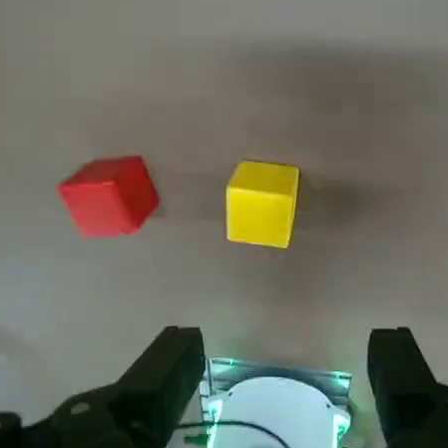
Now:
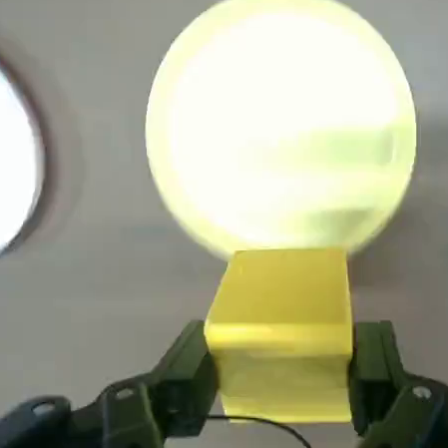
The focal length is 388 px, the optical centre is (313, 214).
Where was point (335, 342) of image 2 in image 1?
moved
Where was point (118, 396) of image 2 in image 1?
on the gripper
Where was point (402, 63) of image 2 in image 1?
out of view
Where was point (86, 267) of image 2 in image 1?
out of view
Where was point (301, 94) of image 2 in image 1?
out of view
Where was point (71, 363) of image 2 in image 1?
out of view
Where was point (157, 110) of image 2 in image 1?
out of view
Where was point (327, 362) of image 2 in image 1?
moved
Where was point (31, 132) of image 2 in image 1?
out of view
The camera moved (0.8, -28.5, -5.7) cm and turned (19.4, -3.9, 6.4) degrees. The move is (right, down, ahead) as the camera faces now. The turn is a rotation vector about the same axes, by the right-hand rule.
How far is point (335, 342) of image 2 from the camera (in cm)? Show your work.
Same point in image 1: it moved, so can't triangulate
Depth ~ 11.6 cm
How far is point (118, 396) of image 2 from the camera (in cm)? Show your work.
Same point in image 1: it moves with the camera, so can't triangulate
Depth ~ 9.5 cm
